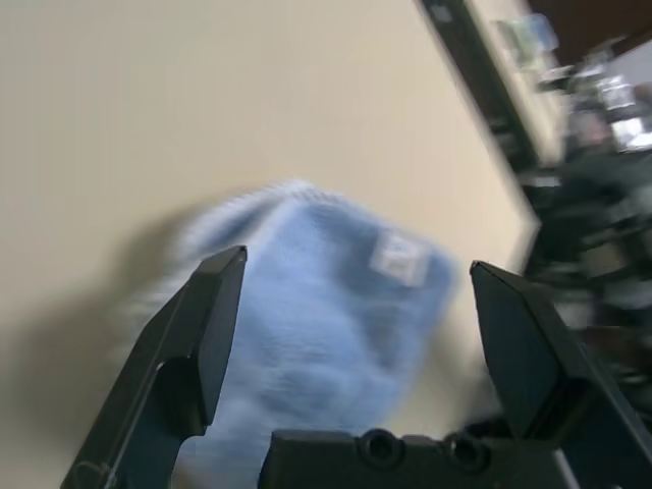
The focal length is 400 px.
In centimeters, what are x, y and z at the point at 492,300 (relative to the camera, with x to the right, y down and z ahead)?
(4.6, 1.5, 11.0)

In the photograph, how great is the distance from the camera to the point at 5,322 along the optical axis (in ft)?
0.479

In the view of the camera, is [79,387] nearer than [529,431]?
No

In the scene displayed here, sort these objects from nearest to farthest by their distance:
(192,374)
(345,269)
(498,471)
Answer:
(498,471)
(192,374)
(345,269)

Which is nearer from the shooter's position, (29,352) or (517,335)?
(517,335)

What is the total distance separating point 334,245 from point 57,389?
0.156 meters

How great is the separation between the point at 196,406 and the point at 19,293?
10.9cm

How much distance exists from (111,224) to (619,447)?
0.189m

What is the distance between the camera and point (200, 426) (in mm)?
93

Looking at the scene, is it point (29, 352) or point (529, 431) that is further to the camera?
point (29, 352)

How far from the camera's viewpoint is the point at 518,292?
9.7cm

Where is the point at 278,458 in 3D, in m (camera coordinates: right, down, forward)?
(-0.007, 0.032, 0.060)

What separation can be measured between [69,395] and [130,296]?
45 mm

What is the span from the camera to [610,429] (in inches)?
2.79

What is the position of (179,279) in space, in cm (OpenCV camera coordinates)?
(-6.5, 1.5, 18.0)

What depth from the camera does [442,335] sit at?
346 mm

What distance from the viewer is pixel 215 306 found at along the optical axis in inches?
3.66

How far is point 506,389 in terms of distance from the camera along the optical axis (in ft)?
0.322

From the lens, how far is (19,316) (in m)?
0.149

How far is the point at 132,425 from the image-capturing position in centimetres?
6.7

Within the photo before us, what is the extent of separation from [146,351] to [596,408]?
86mm

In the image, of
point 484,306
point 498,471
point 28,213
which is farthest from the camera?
point 28,213

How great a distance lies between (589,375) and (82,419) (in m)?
0.169
